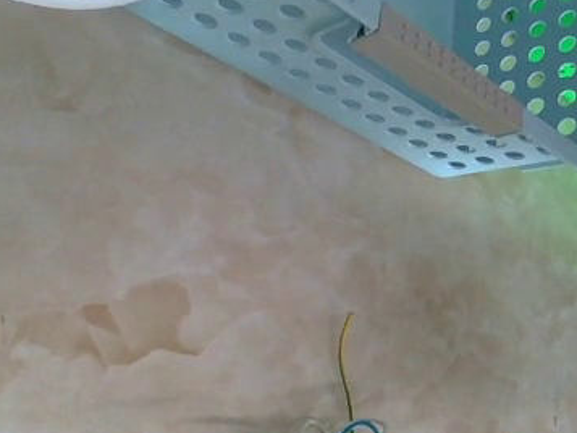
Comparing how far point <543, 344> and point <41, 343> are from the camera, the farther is point <543, 344>.
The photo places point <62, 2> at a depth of 4.1 inches.
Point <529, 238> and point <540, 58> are 4.7 inches apart.
